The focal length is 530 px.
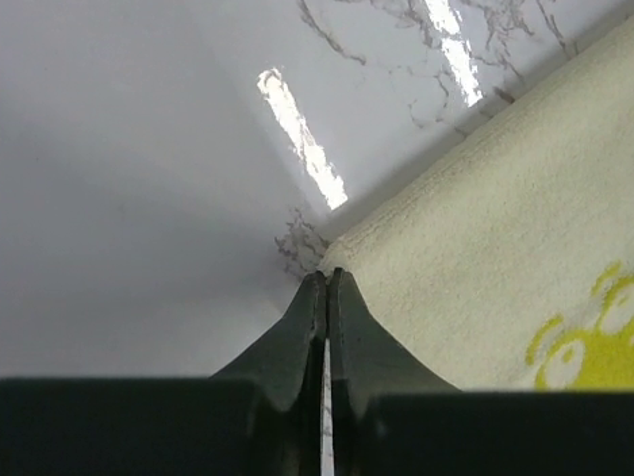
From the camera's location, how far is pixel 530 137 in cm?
17.2

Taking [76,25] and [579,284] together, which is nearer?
[76,25]

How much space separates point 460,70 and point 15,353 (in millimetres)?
144

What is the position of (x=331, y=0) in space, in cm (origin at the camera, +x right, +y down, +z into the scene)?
(0.4, -6.2, 13.5)

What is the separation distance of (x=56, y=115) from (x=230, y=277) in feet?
0.196

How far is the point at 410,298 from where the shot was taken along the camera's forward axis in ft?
0.561

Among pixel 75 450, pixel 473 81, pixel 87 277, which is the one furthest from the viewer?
pixel 473 81

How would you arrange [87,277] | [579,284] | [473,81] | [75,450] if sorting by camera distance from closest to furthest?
[75,450], [87,277], [473,81], [579,284]

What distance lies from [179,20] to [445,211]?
96 mm

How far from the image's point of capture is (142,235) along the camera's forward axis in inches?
5.30

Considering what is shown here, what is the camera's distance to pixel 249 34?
129 millimetres

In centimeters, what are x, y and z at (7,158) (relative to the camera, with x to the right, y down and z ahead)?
(-6.8, -1.7, 11.6)

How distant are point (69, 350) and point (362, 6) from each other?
118 millimetres

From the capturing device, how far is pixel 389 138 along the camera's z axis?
156mm

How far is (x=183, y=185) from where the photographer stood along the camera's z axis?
0.135m

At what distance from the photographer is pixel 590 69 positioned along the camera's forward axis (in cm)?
17.5

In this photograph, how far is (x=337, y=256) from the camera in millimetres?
157

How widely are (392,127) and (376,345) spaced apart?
8.2 cm

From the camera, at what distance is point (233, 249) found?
14.6cm

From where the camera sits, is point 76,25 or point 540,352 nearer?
point 76,25

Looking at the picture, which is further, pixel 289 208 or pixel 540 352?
pixel 540 352

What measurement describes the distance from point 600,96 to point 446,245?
0.077 meters

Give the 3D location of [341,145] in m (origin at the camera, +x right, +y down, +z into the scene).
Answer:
(0.007, -0.026, 0.150)
